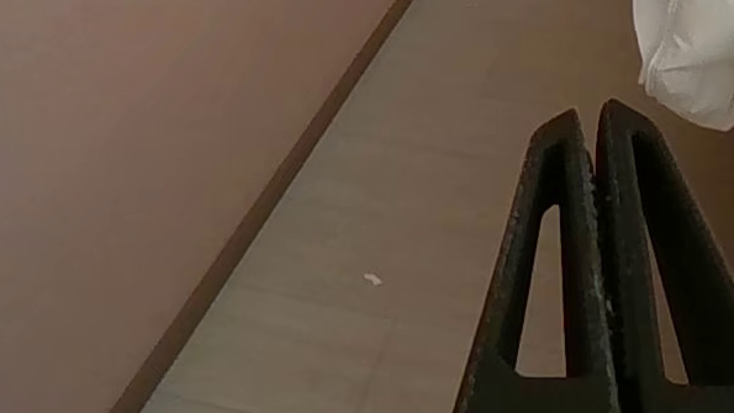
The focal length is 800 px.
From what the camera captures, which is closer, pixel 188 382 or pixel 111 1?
pixel 111 1

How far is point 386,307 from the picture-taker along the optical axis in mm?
1193

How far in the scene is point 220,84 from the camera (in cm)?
114.3

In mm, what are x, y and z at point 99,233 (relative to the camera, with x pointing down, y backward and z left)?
(29, -964, 290)

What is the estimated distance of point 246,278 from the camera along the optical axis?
4.138 ft

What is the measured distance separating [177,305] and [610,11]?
3.873ft

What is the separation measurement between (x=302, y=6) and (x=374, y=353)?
577mm

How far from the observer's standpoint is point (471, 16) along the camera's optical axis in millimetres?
1793

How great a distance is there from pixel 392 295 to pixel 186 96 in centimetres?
40.3

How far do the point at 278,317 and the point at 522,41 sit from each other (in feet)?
2.80

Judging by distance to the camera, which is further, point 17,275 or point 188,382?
point 188,382

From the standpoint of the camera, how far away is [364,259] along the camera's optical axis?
1268 mm

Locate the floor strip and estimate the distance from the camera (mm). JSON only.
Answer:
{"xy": [421, 233], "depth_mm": 1300}

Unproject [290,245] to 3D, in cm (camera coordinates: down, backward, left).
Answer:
(6.1, -130.3, 11.3)

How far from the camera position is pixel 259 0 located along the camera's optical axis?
1199 mm

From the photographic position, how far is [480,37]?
5.672 feet

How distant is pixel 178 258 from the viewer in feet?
3.73

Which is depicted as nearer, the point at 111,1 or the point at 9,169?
the point at 9,169
